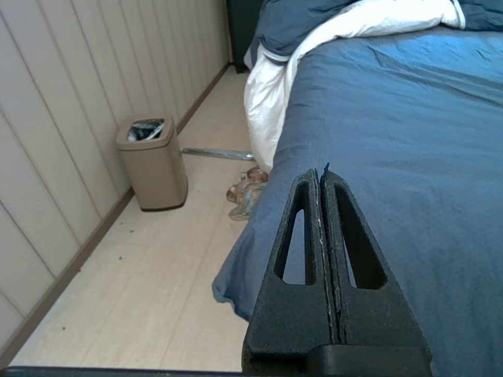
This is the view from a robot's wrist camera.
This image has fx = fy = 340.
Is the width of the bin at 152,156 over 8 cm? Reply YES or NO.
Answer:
YES
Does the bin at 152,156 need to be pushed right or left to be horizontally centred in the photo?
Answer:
right
